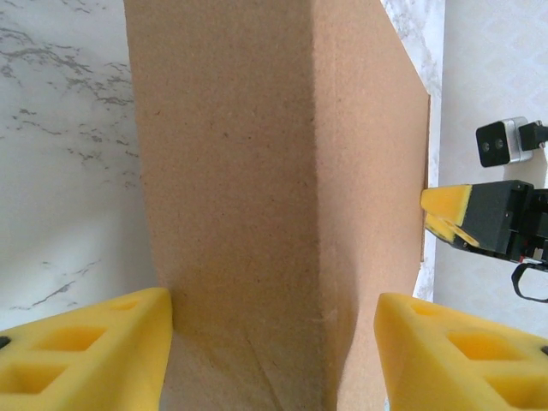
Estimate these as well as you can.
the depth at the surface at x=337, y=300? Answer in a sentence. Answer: The surface at x=337, y=300 sits 8.4 cm from the camera.
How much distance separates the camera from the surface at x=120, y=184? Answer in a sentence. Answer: The estimated depth of the surface at x=120, y=184 from the camera is 12.2 cm.
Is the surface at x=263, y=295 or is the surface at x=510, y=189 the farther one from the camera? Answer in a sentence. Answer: Of the surface at x=263, y=295 and the surface at x=510, y=189, the more distant from the viewpoint is the surface at x=510, y=189.
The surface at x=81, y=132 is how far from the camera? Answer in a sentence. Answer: The depth of the surface at x=81, y=132 is 11.0 cm.
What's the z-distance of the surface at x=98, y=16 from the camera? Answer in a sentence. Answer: The distance between the camera and the surface at x=98, y=16 comes out to 11.2 cm.
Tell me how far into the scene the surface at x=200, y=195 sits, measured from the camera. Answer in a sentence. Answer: From the viewpoint of this photo, the surface at x=200, y=195 is 8.6 cm away.
